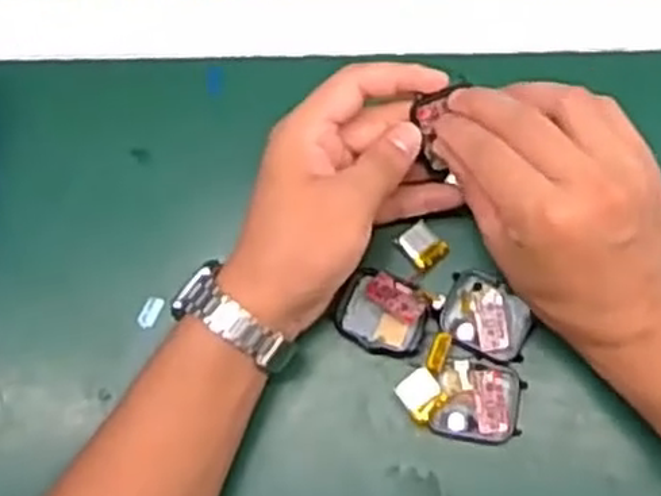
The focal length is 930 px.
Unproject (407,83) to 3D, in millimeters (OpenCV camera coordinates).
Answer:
(36, -77, 433)

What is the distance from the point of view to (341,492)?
0.451 m

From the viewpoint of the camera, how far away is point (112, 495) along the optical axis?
40.5cm

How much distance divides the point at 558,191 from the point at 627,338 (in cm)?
7.8

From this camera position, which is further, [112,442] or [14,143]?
[14,143]

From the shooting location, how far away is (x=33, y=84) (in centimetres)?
50.2

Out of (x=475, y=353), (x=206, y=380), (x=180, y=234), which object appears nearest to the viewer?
(x=206, y=380)

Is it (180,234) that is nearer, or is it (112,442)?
(112,442)

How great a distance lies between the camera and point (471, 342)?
45.2 centimetres

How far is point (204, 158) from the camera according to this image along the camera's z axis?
1.641 feet

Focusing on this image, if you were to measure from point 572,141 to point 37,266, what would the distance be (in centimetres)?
27.8

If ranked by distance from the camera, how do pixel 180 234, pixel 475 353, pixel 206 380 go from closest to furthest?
pixel 206 380 < pixel 475 353 < pixel 180 234

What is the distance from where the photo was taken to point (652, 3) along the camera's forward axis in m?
0.505

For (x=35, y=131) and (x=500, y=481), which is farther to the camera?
(x=35, y=131)

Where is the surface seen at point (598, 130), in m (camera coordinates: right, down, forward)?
(0.114, -0.050, 0.393)

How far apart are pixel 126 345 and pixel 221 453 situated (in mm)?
89

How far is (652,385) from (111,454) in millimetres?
237

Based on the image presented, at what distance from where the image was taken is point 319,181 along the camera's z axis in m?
0.414

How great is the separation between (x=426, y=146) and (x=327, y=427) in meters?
0.145

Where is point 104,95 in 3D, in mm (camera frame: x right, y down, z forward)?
(-120, -81, 503)

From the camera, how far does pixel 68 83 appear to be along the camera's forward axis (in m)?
0.503

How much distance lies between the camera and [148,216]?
0.498 meters

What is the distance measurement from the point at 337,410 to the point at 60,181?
0.189 metres
